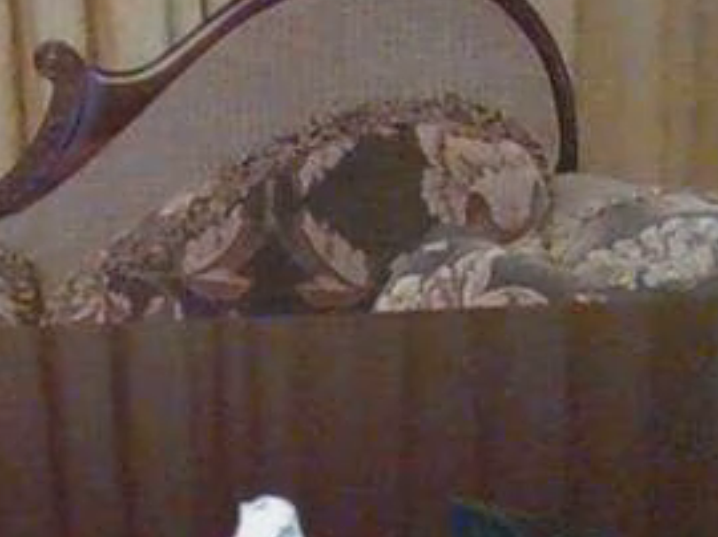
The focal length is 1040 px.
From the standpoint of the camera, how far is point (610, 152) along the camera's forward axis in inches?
90.52

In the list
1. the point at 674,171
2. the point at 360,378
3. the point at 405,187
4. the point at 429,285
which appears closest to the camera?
the point at 360,378

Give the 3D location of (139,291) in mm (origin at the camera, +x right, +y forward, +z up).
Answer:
(-295, 1380, -30)

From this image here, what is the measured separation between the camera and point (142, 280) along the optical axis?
138.6 centimetres

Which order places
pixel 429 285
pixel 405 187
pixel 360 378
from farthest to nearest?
pixel 405 187 > pixel 429 285 > pixel 360 378

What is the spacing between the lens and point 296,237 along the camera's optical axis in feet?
4.58

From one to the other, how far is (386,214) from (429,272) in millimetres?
299

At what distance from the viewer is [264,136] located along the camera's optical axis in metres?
1.57

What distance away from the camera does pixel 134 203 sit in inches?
61.97

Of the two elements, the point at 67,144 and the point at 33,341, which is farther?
the point at 67,144

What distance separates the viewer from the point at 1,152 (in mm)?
2082

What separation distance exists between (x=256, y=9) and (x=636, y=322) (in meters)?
1.23

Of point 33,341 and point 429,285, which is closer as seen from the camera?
point 33,341

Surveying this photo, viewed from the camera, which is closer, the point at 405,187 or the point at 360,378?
the point at 360,378

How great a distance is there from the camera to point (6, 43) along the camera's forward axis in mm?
2037

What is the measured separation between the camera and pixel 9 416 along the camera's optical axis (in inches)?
14.92

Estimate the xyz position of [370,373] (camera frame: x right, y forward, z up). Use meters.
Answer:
(0.004, 0.439, -0.043)

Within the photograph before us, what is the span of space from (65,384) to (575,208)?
1105mm

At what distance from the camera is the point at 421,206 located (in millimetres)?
1397

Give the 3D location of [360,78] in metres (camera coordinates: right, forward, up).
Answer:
(-0.002, 1.596, 0.286)

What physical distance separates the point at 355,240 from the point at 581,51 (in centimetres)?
103.9

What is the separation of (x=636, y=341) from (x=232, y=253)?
96.4cm

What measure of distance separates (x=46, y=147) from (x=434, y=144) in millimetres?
632
